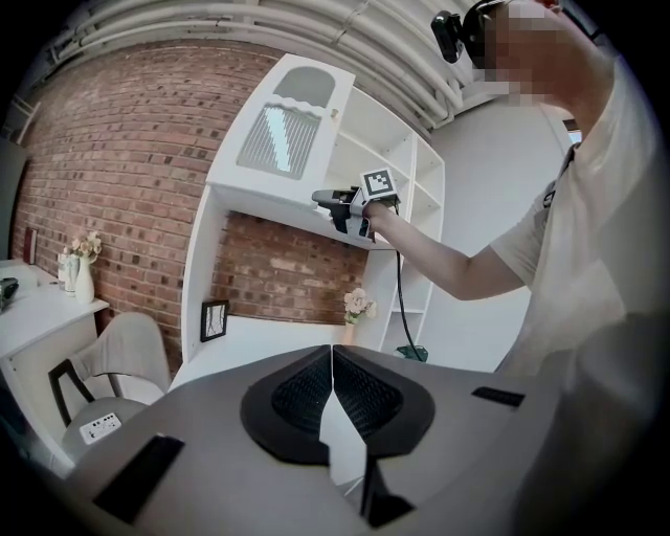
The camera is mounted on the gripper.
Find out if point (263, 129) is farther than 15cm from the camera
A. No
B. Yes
B
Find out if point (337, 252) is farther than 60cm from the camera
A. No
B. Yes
B
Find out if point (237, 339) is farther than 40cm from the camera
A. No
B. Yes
B
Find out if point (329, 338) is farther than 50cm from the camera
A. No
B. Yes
B
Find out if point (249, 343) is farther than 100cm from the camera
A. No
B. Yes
A
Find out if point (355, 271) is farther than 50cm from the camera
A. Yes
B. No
A
